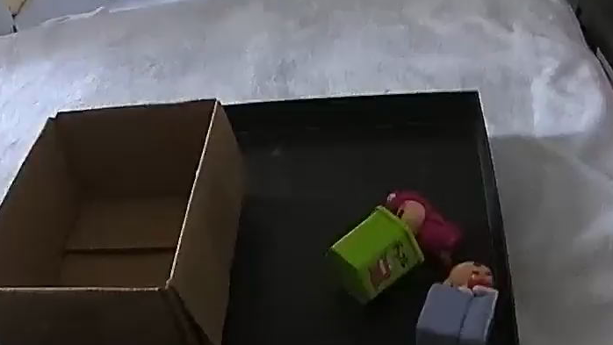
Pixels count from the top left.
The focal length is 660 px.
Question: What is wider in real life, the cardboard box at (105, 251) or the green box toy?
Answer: cardboard box

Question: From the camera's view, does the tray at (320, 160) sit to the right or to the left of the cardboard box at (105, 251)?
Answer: right

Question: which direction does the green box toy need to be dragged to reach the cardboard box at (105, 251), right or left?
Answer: left

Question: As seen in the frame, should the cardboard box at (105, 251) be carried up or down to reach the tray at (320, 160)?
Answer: up

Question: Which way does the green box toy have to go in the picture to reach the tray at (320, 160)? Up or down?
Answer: up

